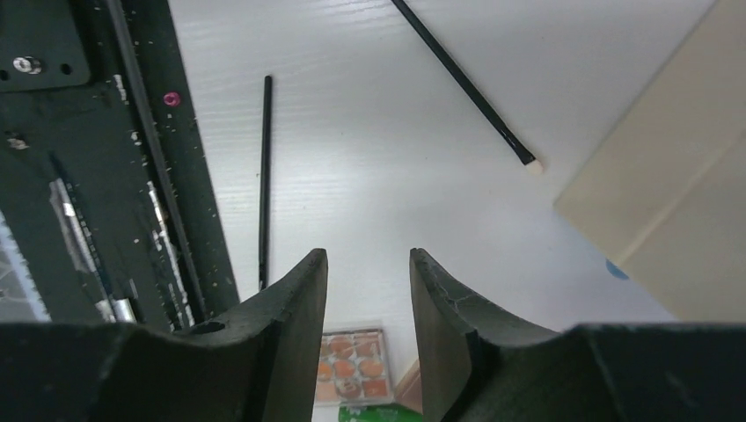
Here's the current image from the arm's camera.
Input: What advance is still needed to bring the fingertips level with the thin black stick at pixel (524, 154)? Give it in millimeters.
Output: 95 mm
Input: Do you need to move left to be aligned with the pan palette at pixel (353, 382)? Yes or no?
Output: yes
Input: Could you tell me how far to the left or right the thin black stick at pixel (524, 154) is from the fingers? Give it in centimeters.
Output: right: 10 cm
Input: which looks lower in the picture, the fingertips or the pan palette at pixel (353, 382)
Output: the pan palette at pixel (353, 382)
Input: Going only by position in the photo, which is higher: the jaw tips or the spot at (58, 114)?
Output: the spot at (58, 114)
